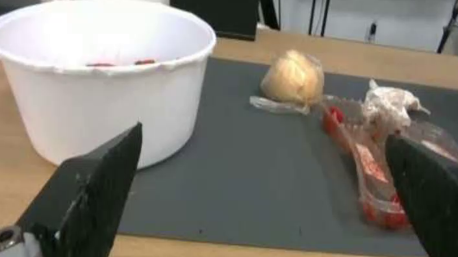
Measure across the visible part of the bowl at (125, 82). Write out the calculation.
Real span ≈ 18.0 cm
Edge pixels: (8, 79), (201, 85)
Span in pixels = √((201 − 8)² + (85 − 79)²) = 193 px
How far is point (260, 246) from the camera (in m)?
0.28
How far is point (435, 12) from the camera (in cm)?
306.0
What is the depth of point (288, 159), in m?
0.38
